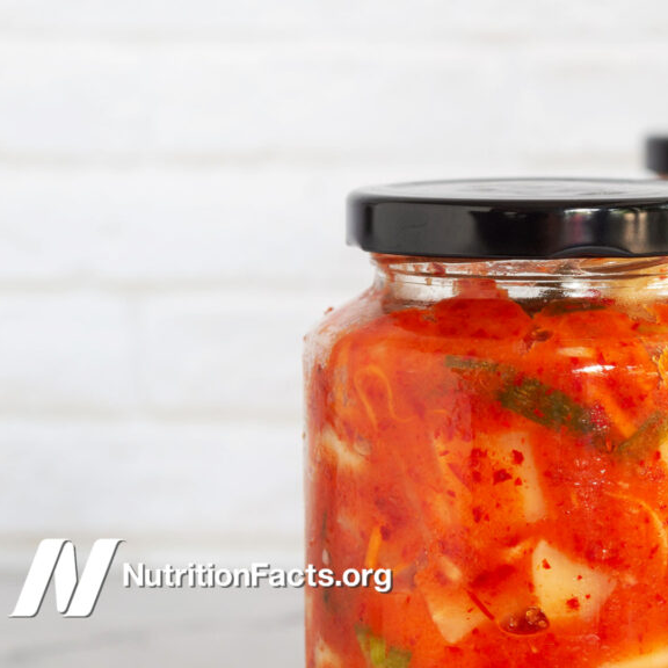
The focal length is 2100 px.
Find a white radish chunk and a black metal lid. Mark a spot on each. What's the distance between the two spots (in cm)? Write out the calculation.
White radish chunk: at (567, 585), depth ≈ 40.1 cm
Black metal lid: at (539, 218), depth ≈ 39.4 cm
Gap across the image ≈ 7.0 cm
Depth gap = 40.1 - 39.4 = 0.7 cm
Straight-line distance = √(gap across the image² + depth gap²) = √(7.0² + 0.7²) = 7.0 cm
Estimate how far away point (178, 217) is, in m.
0.67
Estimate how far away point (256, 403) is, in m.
0.69
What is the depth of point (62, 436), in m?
0.69
